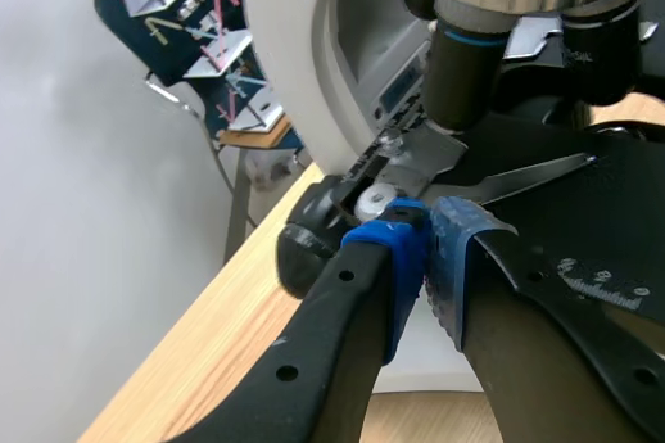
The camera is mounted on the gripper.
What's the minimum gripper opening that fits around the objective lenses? About 20 millimeters across.
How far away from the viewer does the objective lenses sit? 142 millimeters.
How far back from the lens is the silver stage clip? The camera is 156 millimeters from the silver stage clip.
